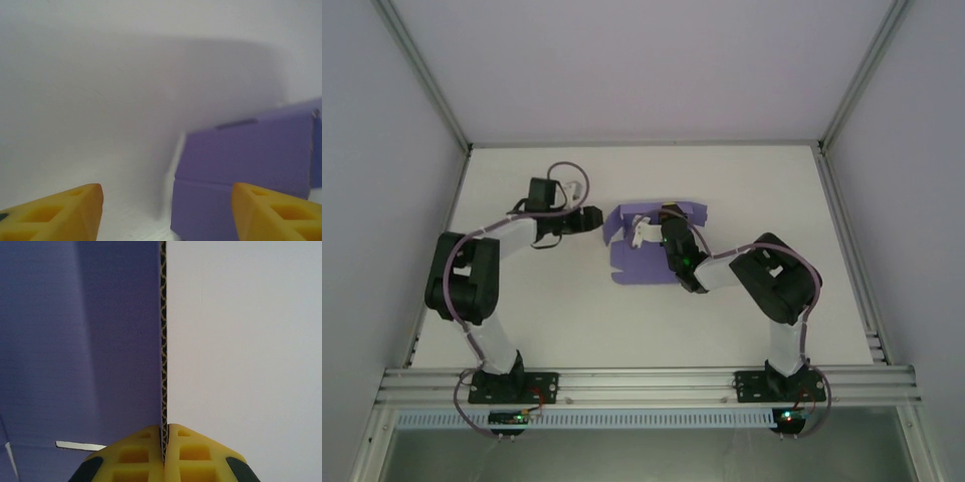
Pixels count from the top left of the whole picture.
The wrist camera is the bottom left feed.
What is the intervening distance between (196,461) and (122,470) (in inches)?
0.89

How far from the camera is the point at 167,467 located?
0.057 m

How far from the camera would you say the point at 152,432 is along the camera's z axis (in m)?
0.082

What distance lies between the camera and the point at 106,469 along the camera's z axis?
0.186 ft

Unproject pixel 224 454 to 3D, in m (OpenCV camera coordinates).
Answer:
(0.021, 0.031, 0.064)

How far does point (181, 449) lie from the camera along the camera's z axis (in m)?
0.070

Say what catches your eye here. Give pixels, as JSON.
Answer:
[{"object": "raised panel", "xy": [81, 341]}]

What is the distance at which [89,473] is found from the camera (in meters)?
0.055

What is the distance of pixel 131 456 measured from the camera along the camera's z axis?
0.231ft

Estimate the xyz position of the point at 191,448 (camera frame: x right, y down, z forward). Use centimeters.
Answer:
(1.1, 3.2, 7.1)

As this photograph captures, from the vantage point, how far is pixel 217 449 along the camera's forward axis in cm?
6.8

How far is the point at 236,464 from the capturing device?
5.8cm
